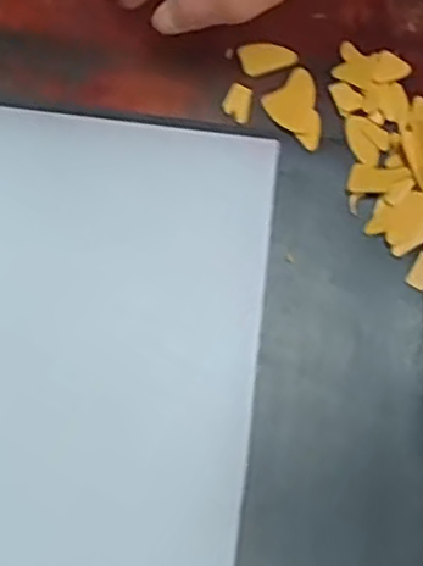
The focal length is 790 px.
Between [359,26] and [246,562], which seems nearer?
[246,562]

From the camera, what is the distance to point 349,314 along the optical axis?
1.690 ft

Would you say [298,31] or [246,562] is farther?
[298,31]

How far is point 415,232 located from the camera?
0.52 m

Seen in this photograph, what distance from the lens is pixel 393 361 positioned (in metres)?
0.51

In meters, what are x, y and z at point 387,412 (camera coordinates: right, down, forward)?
(0.110, 0.079, 0.510)

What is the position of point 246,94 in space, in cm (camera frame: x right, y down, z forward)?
(2.5, -13.2, 54.2)

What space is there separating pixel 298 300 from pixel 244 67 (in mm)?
173

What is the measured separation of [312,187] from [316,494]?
193 millimetres

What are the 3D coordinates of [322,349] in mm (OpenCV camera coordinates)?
(71, 41, 515)

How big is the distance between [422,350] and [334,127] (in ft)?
0.53

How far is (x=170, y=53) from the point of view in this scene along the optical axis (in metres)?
0.56

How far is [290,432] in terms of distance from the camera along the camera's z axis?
0.51m

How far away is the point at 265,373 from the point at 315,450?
5.5 cm

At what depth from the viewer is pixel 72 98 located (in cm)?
54.7

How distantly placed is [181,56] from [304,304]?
0.20m

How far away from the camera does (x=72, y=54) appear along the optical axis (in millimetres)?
558

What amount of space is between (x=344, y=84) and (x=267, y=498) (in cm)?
27.7

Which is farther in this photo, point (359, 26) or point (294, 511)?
point (359, 26)

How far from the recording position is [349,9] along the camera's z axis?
566 millimetres

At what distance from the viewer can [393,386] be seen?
20.11 inches
